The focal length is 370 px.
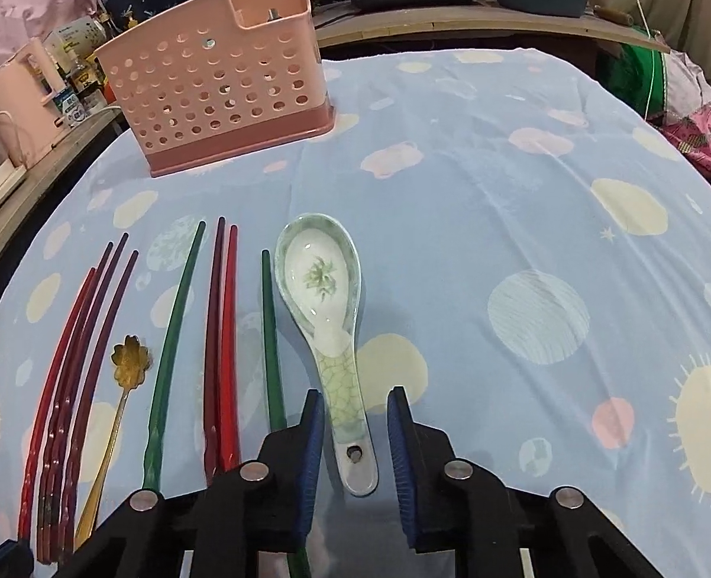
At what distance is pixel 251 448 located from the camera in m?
0.13

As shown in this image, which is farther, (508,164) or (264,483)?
(508,164)

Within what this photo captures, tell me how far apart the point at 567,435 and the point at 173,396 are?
0.17 m

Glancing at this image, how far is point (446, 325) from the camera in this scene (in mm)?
149

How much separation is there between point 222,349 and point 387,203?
118 millimetres

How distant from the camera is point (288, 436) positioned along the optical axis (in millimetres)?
92

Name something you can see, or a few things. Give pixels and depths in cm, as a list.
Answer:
- pink perforated utensil holder (218,85): 24.8 cm
- white ceramic spoon (326,291): 16.2 cm

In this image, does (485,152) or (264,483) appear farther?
(485,152)

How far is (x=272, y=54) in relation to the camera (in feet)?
0.77

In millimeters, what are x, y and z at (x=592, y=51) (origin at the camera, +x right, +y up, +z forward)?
(497, 514, 530)

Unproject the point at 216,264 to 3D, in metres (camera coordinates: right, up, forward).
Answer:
(-0.080, 0.015, 0.201)

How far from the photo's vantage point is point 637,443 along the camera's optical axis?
9.9cm

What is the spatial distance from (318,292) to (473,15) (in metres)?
0.64

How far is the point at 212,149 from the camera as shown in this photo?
0.955 ft

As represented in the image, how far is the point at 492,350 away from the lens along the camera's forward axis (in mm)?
138

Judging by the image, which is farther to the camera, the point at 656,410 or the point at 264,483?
the point at 656,410

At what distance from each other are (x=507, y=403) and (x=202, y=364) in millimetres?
135

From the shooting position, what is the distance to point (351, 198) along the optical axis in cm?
21.4
